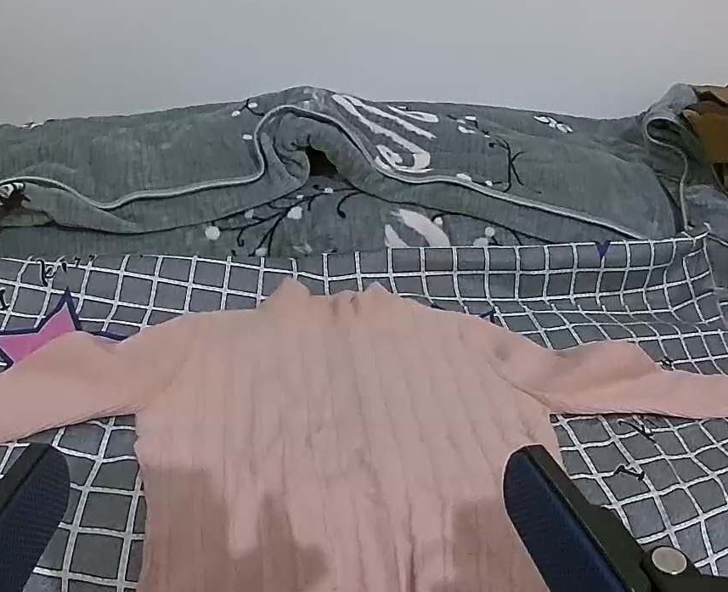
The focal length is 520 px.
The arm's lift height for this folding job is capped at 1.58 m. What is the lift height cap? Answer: 1.58 m
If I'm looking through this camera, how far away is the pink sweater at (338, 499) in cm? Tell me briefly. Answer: That's 36.1 cm.
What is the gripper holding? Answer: The gripper is open and does not appear to be holding anything.
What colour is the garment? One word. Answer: Pink
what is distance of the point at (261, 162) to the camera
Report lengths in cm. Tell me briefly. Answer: Its depth is about 66.2 cm.
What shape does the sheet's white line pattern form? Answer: A grid of squares
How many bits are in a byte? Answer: Eight bits
